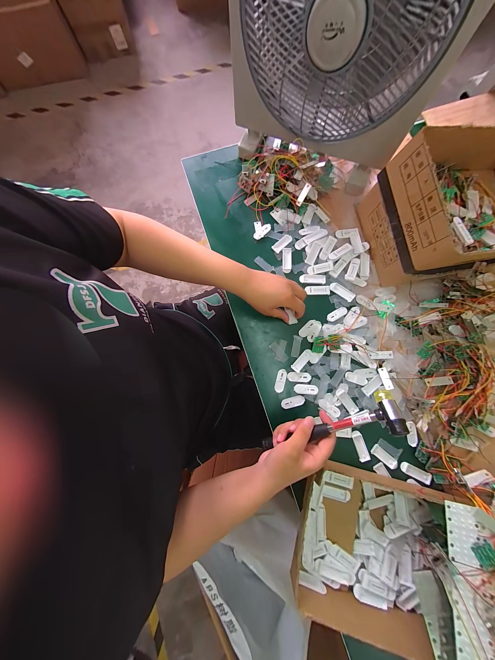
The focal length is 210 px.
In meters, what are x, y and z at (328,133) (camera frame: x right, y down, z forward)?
(0.174, -0.423, 0.457)

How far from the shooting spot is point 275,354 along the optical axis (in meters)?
0.467

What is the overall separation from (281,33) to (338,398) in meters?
0.650

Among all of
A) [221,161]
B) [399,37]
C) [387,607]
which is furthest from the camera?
[221,161]

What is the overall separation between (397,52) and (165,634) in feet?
7.192

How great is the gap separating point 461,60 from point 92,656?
10.118 feet

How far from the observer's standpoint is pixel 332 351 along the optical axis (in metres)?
0.462

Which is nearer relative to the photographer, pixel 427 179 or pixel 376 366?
pixel 427 179

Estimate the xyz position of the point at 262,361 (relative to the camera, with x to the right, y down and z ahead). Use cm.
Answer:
(3.4, 6.9, 46.7)

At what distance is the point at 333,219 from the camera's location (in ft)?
1.676

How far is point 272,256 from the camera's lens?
504 millimetres

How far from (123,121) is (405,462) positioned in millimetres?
2301

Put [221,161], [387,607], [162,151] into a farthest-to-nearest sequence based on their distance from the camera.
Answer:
1. [162,151]
2. [221,161]
3. [387,607]

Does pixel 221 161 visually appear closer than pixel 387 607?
No

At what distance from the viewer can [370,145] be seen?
0.449 m

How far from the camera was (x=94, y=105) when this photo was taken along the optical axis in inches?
58.67

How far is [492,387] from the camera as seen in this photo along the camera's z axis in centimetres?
43.2

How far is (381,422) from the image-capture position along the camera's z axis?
17.65 inches

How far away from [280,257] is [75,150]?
184.0 centimetres

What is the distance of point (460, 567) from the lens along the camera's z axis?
0.299 m

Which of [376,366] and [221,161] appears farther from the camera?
[221,161]

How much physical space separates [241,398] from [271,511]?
411 millimetres

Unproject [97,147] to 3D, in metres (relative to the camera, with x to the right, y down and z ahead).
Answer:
(-0.969, -1.184, 1.370)
